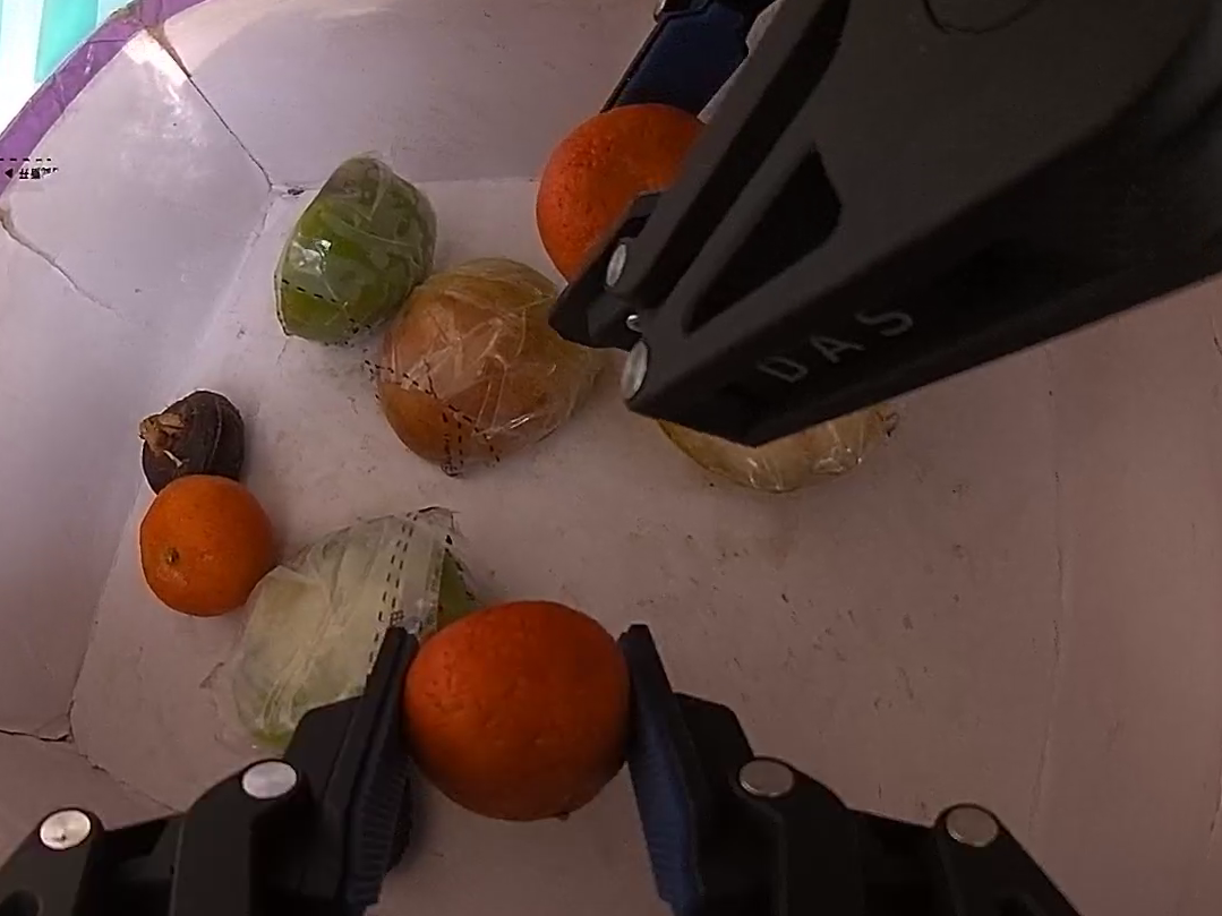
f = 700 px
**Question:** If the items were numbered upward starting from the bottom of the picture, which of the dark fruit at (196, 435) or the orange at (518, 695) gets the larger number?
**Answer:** The dark fruit.

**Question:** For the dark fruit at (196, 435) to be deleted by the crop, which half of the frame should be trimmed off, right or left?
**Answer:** Left.

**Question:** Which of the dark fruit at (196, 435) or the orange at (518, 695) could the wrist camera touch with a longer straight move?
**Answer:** The dark fruit.

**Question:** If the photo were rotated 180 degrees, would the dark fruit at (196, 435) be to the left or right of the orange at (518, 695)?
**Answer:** Right.

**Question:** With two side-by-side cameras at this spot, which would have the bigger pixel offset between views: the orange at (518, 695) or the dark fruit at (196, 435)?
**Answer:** The orange.

